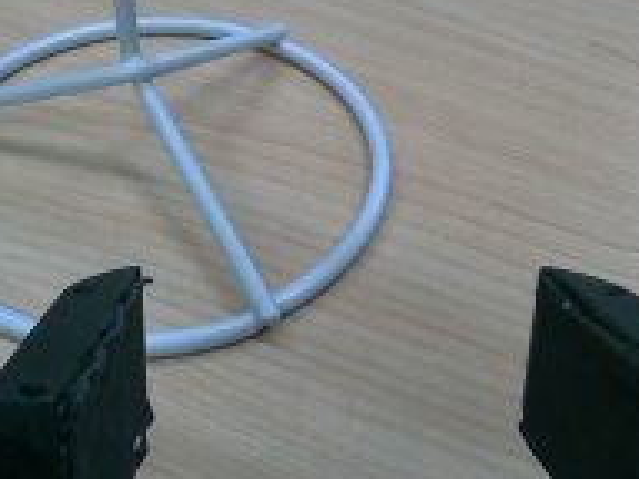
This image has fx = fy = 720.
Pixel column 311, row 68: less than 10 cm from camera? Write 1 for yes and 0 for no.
0
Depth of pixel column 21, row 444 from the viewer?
Somewhere near 6.6 cm.
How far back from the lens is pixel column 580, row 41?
Around 25.9 cm.
